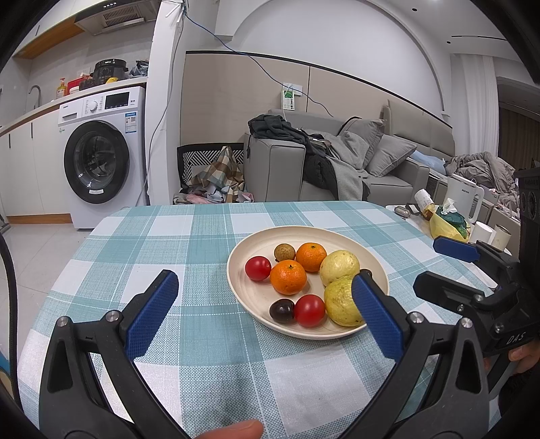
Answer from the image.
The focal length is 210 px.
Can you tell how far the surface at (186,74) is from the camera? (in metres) Maybe 1.169 m.
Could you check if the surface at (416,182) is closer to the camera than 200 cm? Yes.
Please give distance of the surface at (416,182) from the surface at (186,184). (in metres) The distance is about 1.711 m.
